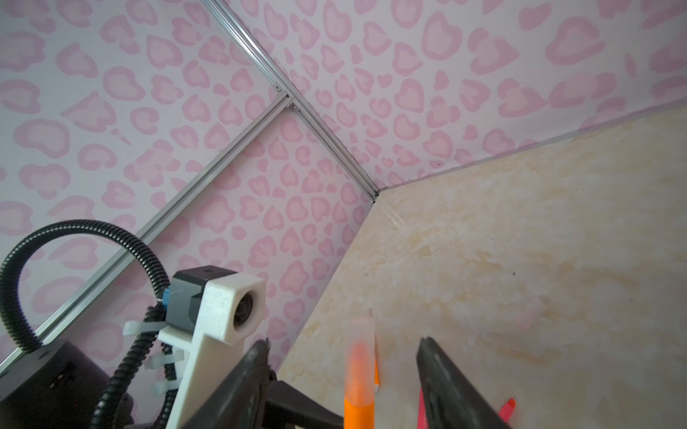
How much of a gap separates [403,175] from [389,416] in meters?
0.563

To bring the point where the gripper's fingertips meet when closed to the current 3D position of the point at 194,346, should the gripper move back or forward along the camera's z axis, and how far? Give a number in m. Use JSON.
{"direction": "forward", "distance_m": 0.031}

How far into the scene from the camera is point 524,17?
0.357 metres

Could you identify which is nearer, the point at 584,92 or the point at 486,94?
the point at 584,92

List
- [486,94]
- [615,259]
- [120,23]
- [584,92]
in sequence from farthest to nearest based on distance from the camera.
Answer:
[120,23], [486,94], [584,92], [615,259]

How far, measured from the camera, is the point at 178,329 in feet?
0.444

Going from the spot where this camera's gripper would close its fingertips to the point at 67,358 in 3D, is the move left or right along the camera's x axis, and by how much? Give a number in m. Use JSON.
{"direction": "left", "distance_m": 0.163}

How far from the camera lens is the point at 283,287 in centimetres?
67.1

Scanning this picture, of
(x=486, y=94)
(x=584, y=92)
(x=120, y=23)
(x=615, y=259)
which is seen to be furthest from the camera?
(x=120, y=23)

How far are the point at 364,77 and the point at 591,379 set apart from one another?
23.41 inches

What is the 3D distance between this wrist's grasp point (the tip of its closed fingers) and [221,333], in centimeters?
6.9

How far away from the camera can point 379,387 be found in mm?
352

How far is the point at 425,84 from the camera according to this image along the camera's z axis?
50.4cm

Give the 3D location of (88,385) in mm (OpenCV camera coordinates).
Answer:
(-154, 96, 145)

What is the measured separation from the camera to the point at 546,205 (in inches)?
13.83

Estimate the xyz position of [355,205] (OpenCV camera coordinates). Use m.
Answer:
(0.049, -0.031, 0.825)

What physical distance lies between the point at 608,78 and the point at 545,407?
17.01 inches

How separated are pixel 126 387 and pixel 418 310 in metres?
0.361

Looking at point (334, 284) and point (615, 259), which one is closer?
point (615, 259)

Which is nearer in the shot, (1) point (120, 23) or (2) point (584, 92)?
(2) point (584, 92)

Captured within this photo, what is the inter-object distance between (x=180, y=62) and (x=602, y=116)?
85.8cm

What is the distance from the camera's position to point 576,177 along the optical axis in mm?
346

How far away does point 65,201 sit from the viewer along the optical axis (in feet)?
1.506

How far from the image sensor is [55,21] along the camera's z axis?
1.548ft

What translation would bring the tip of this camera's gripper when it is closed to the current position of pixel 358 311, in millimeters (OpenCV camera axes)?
(36, 134, 396)

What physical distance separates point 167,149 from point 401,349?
2.058 feet

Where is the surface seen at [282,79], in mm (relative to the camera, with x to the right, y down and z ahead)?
(-169, -366, 689)
